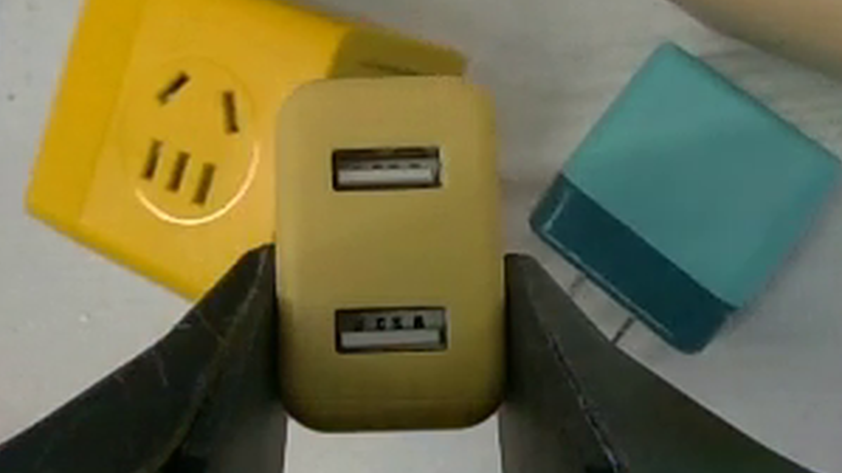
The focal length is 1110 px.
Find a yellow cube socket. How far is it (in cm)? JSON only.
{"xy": [387, 159], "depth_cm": 12.4}
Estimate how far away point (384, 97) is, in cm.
12.5
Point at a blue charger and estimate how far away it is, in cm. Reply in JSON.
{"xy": [694, 187], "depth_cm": 19.8}
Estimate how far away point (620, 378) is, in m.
0.098
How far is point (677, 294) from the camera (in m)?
0.199
